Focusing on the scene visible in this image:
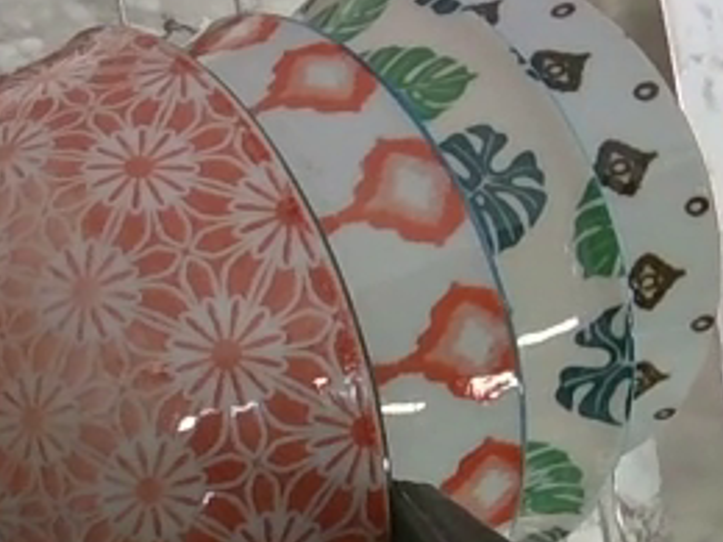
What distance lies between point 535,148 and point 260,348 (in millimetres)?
75

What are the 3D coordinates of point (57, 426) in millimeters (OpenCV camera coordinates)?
(-35, 18, 120)

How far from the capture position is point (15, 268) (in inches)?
4.96

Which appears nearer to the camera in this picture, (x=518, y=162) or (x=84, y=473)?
(x=84, y=473)

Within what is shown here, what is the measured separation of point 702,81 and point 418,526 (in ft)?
1.738

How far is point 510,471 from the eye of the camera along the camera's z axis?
0.167 metres

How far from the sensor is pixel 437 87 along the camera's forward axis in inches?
7.23

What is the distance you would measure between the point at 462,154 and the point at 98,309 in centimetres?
7.3

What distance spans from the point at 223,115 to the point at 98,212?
2.1cm

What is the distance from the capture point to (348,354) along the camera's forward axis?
13.1cm

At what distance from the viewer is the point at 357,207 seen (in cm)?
15.5

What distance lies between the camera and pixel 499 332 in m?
0.164

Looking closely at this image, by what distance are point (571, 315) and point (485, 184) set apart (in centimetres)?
2.6

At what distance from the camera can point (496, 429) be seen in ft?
0.536

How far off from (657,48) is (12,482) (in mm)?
322

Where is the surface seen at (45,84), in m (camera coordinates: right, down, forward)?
(-0.042, -0.025, 0.144)

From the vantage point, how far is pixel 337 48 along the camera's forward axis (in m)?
0.178

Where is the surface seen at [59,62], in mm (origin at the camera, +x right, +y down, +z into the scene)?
(-42, -29, 150)

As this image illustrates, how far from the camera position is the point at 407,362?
0.152 meters
